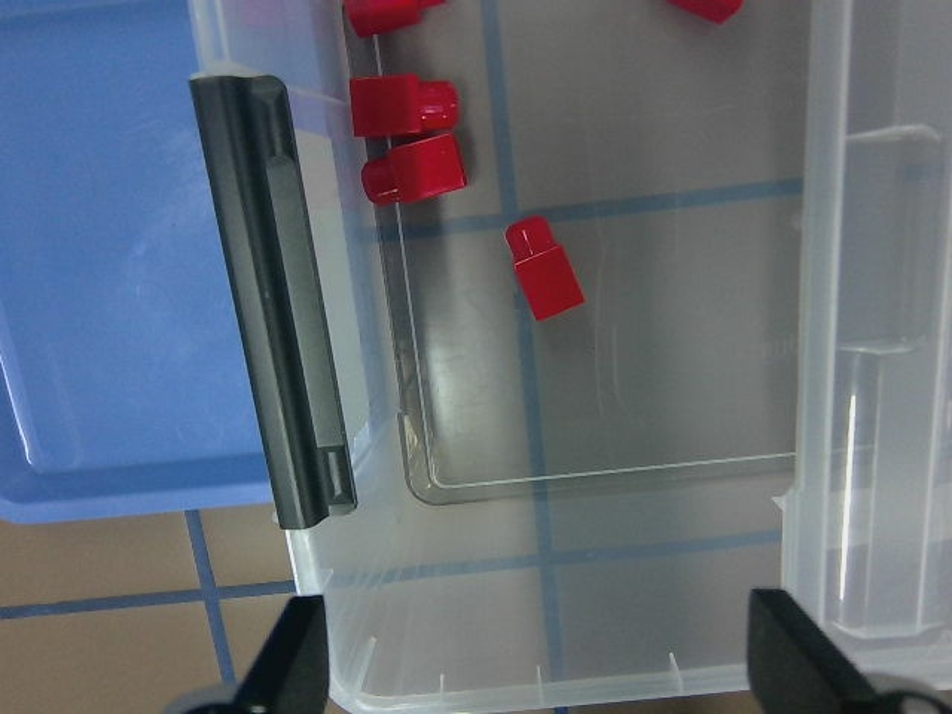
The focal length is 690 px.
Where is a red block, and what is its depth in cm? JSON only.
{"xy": [543, 268], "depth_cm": 39.8}
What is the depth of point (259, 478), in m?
0.450
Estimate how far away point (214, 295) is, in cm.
44.1
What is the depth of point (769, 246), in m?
0.435
